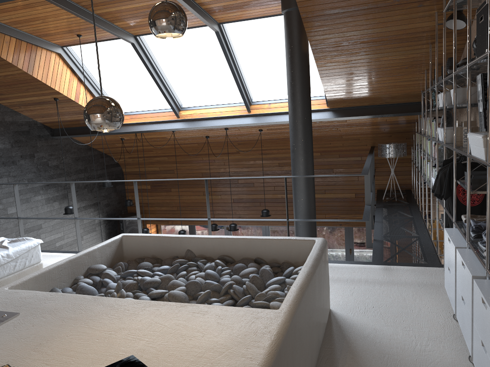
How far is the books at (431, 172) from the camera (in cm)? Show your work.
Opposite edges: (431, 162), (431, 182)
Real size ≈ 26.1 cm
Size in pixels = 182 − 162 = 20 px
Focal length ≈ 420 px
Distance = focal length × real size / size in pixels = 420 × 26.1 / 20 = 548.1 cm
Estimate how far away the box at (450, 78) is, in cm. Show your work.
Opposite edges: (438, 76), (466, 80)
Real size ≈ 28.7 cm
Size in pixels = √((466 − 438)² + (80 − 76)²) = 28 px
Distance = focal length × real size / size in pixels = 420 × 28.7 / 28 = 430.5 cm
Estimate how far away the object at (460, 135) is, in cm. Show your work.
Opposite edges: (437, 131), (478, 131)
Real size ≈ 37.7 cm
Size in pixels = 478 − 437 = 41 px
Distance = focal length × real size / size in pixels = 420 × 37.7 / 41 = 386.2 cm
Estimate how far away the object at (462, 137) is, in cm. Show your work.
Opposite edges: (461, 126), (461, 147)
Real size ≈ 16.9 cm
Size in pixels = 147 − 126 = 21 px
Distance = focal length × real size / size in pixels = 420 × 16.9 / 21 = 338.0 cm
